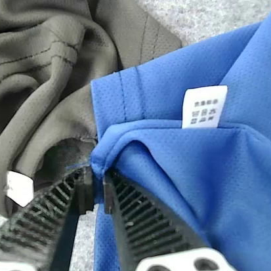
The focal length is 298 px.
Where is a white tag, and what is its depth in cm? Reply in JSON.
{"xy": [205, 106], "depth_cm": 9.5}
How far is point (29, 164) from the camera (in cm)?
11.4
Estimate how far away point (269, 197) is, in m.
0.103
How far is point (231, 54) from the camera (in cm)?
11.9
